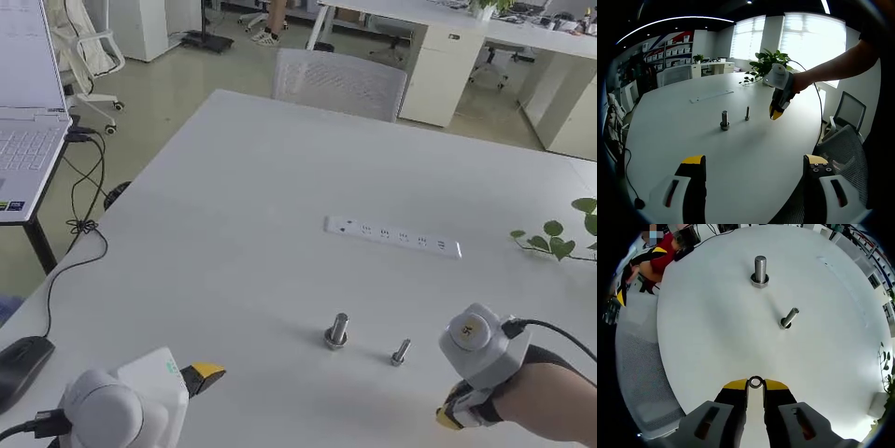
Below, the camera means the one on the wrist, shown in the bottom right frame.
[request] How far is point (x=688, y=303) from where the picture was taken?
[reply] It's 0.193 m away.
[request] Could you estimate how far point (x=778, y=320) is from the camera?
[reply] Approximately 0.170 m.
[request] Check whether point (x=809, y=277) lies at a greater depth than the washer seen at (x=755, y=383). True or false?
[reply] True.
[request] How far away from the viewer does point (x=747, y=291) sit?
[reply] Somewhere near 0.186 m.
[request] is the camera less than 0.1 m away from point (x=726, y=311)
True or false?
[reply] False.
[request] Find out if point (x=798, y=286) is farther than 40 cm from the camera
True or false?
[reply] False.
